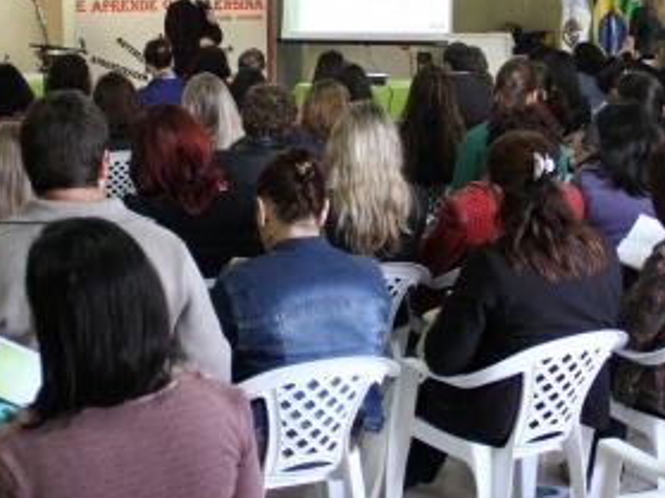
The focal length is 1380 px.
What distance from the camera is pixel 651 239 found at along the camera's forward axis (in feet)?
13.4

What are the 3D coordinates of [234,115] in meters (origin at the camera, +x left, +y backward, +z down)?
(0.42, -5.87, -0.57)

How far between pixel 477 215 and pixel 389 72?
11.0 m

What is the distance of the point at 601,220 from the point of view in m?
4.39

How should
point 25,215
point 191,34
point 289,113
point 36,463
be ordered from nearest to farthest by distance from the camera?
point 36,463, point 25,215, point 289,113, point 191,34

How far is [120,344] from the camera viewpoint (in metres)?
2.13

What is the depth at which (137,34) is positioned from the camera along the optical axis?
14.5 metres

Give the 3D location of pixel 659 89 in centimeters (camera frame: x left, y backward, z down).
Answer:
(-142, -600, -70)

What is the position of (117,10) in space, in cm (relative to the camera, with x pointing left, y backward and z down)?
(224, -1440, -249)

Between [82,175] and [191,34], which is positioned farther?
[191,34]

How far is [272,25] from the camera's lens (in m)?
14.9

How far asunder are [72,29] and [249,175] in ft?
29.2

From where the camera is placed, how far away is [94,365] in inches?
84.0

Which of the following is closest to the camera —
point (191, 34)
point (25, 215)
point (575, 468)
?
point (25, 215)

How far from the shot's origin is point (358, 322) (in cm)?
344

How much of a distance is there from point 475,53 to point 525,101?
2.62 meters

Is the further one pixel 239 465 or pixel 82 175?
pixel 82 175

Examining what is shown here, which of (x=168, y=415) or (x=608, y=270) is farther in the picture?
(x=608, y=270)

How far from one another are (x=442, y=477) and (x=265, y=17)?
1090 cm

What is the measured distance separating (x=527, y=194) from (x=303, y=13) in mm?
10642

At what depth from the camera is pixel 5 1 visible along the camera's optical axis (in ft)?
44.9

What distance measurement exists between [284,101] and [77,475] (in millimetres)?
3242

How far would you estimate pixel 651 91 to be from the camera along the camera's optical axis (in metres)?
5.82
